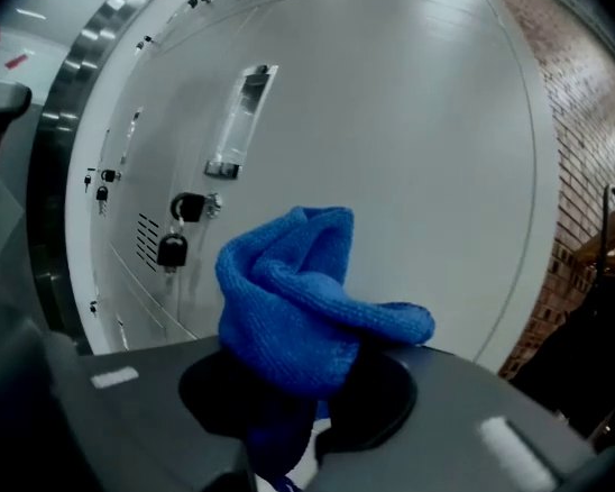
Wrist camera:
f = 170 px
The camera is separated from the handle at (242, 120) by 4 inches.
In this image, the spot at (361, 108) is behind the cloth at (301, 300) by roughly 1 inch.
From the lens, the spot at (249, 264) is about 3 inches away.
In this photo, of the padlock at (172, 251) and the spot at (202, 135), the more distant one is the spot at (202, 135).
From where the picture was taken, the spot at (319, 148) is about 4 inches away.
